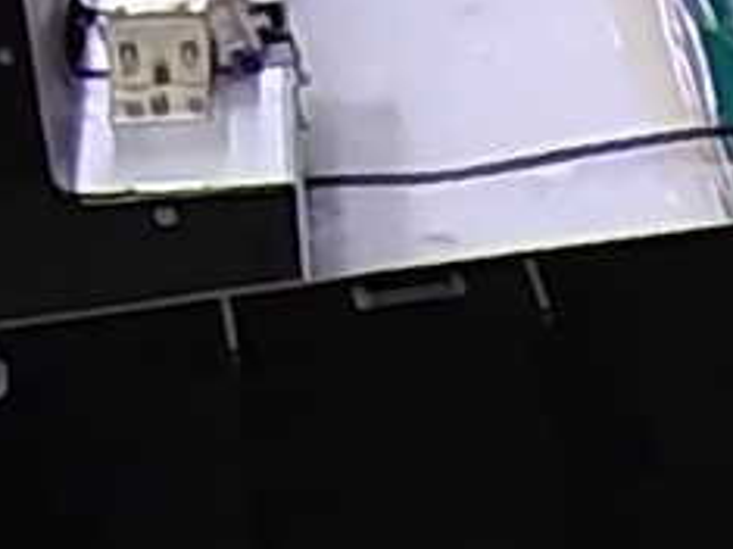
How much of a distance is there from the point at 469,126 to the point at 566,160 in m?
0.03

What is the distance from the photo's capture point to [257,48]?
0.50 metres

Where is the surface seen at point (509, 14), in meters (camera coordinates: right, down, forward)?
(0.046, -0.085, 0.639)

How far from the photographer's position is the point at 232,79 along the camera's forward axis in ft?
1.58

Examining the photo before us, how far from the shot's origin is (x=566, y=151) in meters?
0.57

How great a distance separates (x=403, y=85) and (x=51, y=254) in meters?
0.19

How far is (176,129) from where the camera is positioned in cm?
46.7

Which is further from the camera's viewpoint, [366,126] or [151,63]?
[366,126]

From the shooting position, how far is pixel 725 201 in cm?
56.4

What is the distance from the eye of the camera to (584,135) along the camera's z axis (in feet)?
1.88

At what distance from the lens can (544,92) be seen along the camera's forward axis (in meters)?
0.60

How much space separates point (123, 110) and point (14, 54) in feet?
0.19

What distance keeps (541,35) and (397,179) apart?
9.0 cm

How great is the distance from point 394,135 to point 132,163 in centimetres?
14.0

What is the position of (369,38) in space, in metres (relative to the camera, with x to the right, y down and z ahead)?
(0.001, -0.075, 0.624)

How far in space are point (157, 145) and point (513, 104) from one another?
0.533 feet

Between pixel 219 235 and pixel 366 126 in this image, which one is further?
pixel 366 126

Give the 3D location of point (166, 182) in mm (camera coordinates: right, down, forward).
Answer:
(-46, -21, 451)

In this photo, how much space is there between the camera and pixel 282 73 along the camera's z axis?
48.5 cm

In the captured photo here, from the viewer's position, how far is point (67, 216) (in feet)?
1.46
